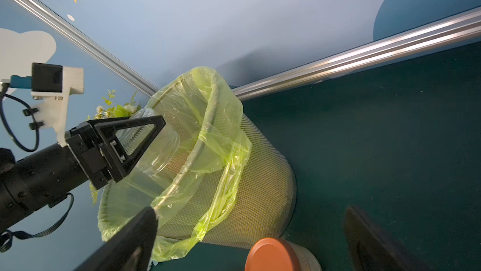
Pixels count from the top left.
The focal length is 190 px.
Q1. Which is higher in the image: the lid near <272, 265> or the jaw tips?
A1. The jaw tips.

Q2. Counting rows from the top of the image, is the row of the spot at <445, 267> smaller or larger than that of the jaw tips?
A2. Larger.

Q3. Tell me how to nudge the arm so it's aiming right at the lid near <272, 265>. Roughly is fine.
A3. 4 cm to the right and 21 cm down.

